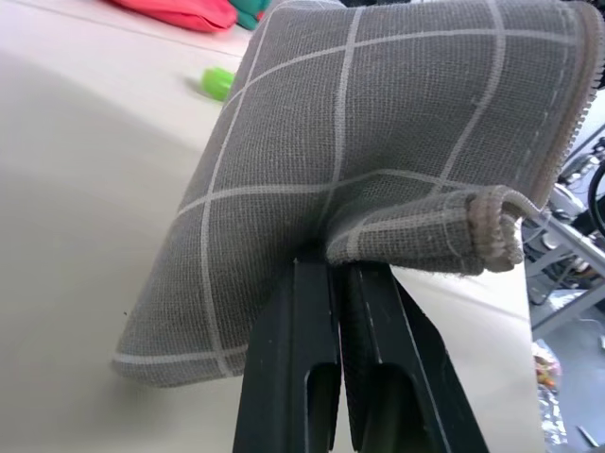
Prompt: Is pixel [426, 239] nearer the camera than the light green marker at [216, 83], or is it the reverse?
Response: pixel [426, 239]

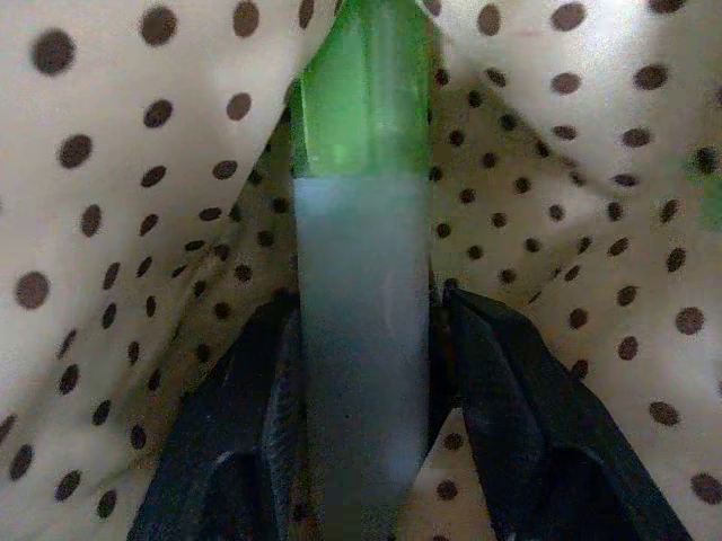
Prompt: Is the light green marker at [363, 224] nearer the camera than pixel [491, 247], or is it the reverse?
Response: light green marker at [363, 224]

